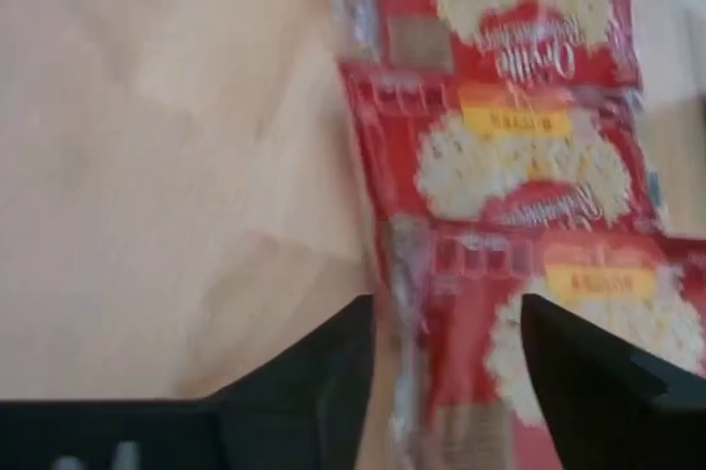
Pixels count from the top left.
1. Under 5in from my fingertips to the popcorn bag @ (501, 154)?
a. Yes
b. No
a
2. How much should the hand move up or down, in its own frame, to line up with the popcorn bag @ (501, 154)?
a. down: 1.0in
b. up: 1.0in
b
